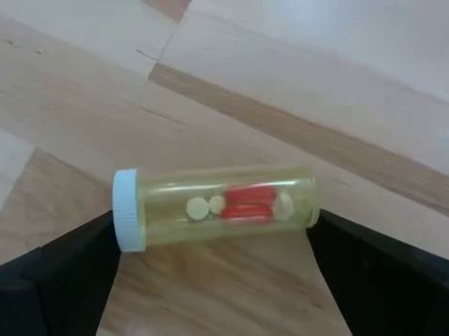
> If the robot shifts sideways to the camera's left, does it go toward or away from the ribbed white cap at <129, 234>?
toward
> To put the ribbed white cap at <129, 234> dead centre, is aiming the camera a bit more to the right the correct fix?
no
